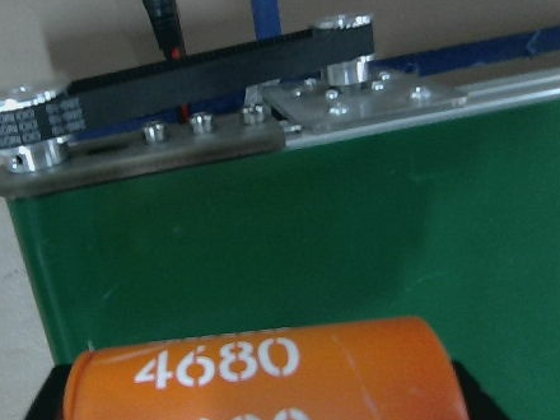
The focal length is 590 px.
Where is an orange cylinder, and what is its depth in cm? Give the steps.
Location: (359, 396)
Endpoints: (65, 393), (461, 393)
Size in the image = 461 − 65 = 396 px
Physical size ≈ 8.0 cm
Depth = focal length × physical size / size in the image = 590 × 8.0 / 396 = 11.9 cm
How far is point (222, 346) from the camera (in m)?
0.127
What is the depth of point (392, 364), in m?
0.120
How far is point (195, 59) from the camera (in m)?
0.179
